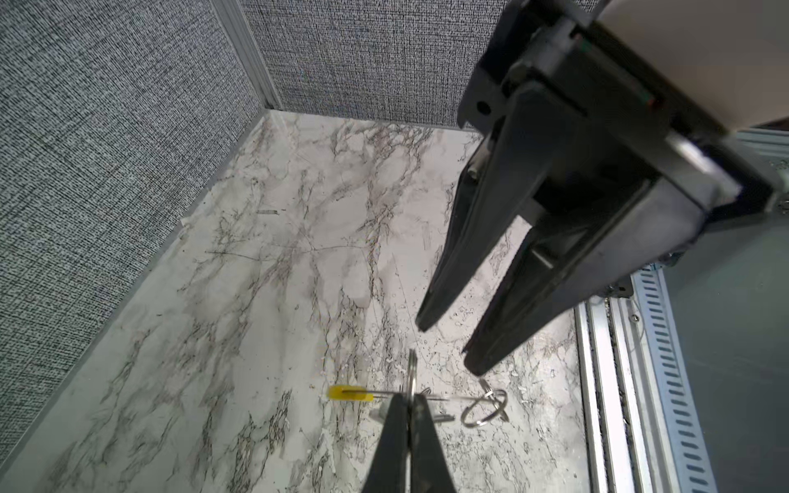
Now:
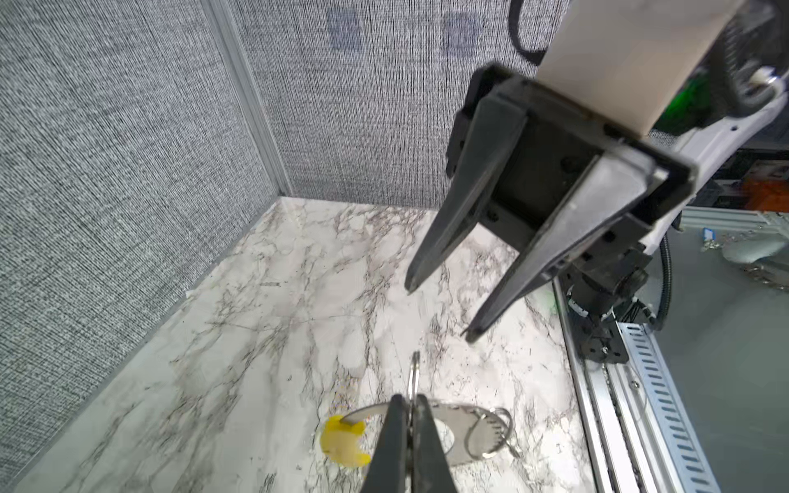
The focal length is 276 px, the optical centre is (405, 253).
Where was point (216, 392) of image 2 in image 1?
[227, 319]
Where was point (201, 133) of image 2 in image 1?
[161, 26]
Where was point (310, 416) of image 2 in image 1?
[319, 342]
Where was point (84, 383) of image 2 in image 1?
[98, 310]
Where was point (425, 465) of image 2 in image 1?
on the gripper
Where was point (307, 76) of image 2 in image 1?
out of view
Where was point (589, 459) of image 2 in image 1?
[580, 383]
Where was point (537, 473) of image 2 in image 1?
[530, 394]
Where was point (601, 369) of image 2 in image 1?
[604, 302]
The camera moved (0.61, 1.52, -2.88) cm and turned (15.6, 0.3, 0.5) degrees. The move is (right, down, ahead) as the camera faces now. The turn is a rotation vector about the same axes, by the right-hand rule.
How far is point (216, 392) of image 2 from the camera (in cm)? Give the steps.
In image 1: (227, 319)
Lens distortion: small, but non-square pixels can throw off triangulation
Estimated depth ≈ 41.7 cm
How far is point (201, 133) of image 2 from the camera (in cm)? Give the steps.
In image 1: (161, 26)
Lens distortion: small, but non-square pixels can throw off triangulation
Estimated depth ≈ 59.3 cm
